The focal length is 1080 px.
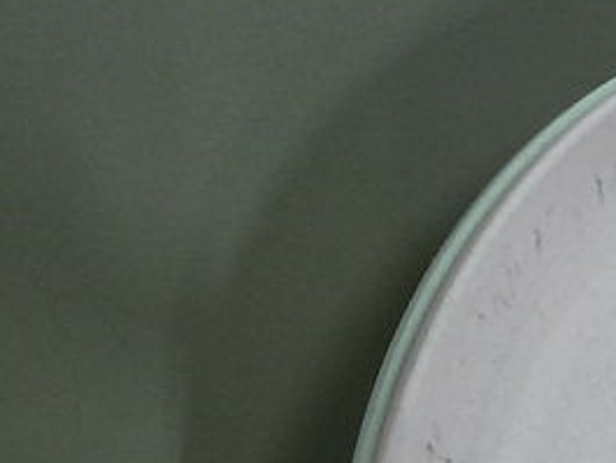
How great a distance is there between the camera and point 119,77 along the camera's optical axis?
0.695 feet

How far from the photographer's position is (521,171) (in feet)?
0.675

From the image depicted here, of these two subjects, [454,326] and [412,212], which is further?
[412,212]

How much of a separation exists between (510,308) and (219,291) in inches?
2.28

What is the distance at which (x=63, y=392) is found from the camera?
0.213 metres

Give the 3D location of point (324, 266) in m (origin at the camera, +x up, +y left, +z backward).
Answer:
(-0.007, -0.003, -0.227)

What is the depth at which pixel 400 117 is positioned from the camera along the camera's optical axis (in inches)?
9.06

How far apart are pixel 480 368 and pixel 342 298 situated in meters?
0.032

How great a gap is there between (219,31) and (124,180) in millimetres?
34

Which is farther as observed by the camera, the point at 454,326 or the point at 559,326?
the point at 559,326

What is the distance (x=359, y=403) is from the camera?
23.1 cm

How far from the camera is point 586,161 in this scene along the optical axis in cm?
21.3

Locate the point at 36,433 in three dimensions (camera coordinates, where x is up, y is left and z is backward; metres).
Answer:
(-0.036, 0.049, -0.213)

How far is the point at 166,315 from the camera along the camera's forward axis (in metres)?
0.218

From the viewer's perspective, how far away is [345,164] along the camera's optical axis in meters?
0.227

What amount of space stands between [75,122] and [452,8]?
0.082m

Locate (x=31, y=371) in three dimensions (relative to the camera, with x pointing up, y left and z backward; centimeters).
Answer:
(-2.5, 5.0, -21.1)

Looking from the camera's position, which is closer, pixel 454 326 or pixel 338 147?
pixel 454 326

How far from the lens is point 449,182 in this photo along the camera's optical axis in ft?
0.769

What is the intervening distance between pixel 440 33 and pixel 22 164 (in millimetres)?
89

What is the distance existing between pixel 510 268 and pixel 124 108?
81mm
